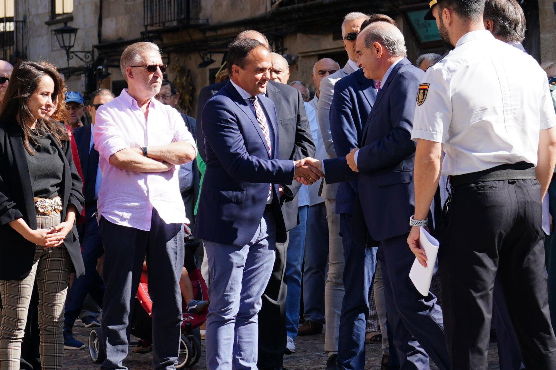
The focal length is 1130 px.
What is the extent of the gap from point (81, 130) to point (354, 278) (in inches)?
140

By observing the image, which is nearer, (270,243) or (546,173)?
(546,173)

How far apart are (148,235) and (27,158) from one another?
1.01m

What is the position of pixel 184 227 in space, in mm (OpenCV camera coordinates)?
(-634, 289, 7703)

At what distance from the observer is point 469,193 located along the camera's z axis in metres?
4.67

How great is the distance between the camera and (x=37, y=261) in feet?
19.4

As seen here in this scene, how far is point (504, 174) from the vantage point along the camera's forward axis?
15.4 ft

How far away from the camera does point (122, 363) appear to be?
7949 millimetres

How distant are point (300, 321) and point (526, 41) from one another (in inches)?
336

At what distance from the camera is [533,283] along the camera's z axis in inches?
186

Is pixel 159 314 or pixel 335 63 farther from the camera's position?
pixel 335 63

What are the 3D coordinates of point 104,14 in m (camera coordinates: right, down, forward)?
(-4.27, -4.21, 28.03)

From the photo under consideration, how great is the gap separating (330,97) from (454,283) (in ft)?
9.86

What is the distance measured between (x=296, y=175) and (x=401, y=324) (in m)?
0.99

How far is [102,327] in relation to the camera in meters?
6.80

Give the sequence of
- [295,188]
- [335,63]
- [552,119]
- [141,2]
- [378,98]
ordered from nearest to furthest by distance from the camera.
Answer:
[552,119], [378,98], [295,188], [335,63], [141,2]

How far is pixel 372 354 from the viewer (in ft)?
26.2

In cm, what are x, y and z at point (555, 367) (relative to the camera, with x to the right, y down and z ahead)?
(117, 77, 471)

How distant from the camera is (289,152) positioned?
685cm

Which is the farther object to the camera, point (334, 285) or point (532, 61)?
point (334, 285)

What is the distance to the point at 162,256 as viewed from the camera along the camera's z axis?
666 centimetres

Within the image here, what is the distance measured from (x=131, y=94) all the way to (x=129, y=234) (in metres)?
0.84

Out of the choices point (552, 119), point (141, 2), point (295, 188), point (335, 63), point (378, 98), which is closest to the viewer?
point (552, 119)
